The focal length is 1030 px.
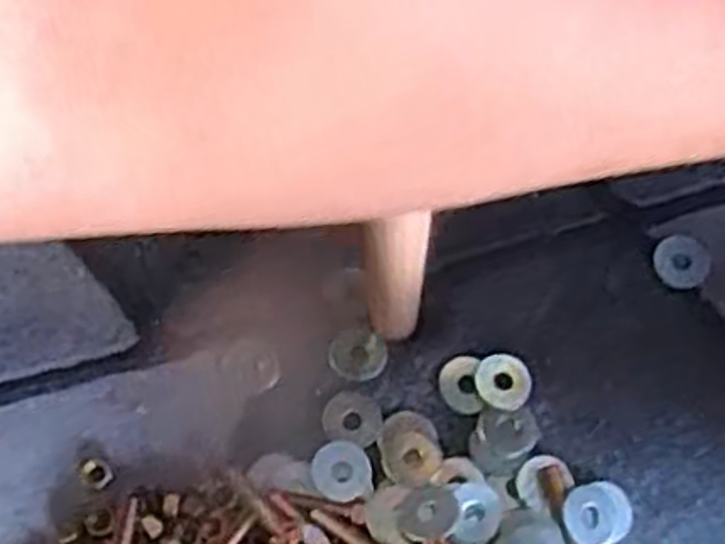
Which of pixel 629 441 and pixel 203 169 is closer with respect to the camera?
pixel 203 169

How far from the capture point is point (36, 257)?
45.6 centimetres

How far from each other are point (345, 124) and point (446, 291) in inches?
10.69

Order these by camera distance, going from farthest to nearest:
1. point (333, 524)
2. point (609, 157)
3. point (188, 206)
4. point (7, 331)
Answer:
point (7, 331) → point (333, 524) → point (609, 157) → point (188, 206)

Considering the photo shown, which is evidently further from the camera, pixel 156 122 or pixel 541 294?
pixel 541 294

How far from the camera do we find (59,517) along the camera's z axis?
1.360ft

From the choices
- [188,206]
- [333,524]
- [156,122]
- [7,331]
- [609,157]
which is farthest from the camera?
[7,331]

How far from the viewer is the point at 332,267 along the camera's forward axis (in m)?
0.46

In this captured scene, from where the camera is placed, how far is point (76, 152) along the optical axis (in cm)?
16.8

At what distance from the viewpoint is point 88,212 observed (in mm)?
184

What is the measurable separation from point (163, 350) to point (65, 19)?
0.995 feet

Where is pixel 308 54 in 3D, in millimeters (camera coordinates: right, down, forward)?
(-9, -36, 169)

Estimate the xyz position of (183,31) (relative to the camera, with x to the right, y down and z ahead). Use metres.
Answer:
(-0.028, -0.037, 0.160)

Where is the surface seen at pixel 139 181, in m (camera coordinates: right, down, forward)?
(-0.039, -0.016, 0.180)

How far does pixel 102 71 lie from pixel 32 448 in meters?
0.30

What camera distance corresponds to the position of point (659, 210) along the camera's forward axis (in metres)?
0.47

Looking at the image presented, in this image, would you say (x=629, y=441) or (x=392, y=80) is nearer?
(x=392, y=80)

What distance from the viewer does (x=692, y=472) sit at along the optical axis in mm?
424

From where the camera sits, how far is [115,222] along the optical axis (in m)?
0.19

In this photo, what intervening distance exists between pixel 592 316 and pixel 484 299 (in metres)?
0.05

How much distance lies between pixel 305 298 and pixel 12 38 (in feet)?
1.01

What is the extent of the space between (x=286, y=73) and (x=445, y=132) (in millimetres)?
36

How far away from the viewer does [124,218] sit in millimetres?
191
